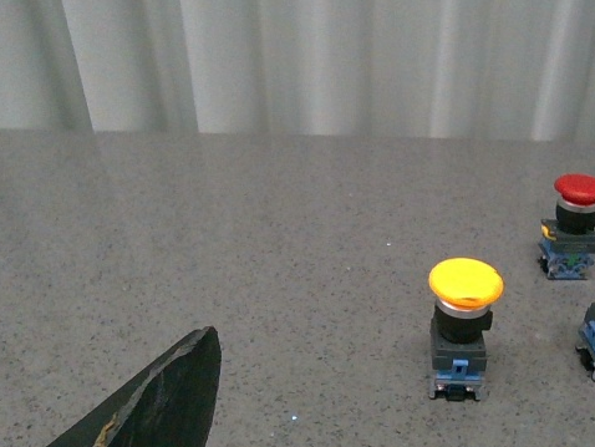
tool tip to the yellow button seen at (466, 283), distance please 16.0 centimetres
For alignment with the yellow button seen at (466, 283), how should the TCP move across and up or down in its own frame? right: 4.1 centimetres; down: 8.1 centimetres
